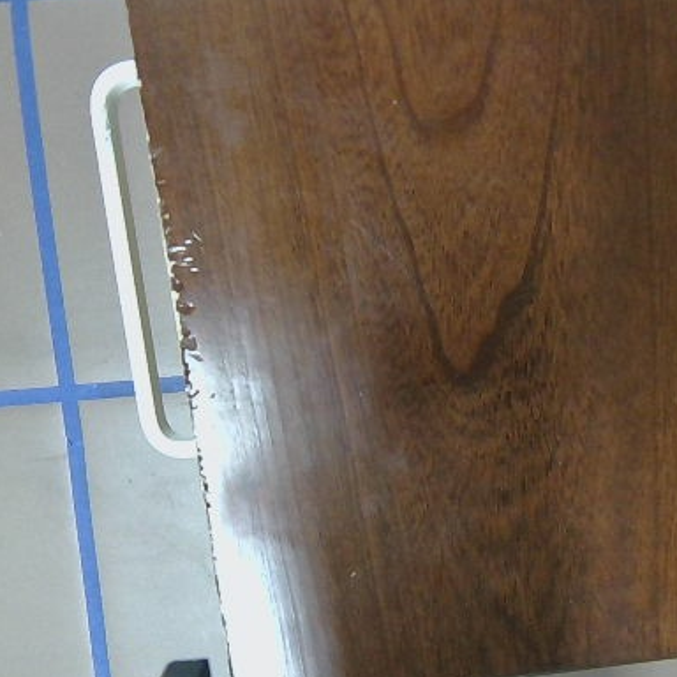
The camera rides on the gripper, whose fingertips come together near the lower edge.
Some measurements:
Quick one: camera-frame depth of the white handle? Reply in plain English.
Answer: The white handle sits about 34.2 centimetres away.
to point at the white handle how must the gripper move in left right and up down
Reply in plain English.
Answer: Move 13.0 centimetres to the left and 16.1 centimetres up to align with the white handle.
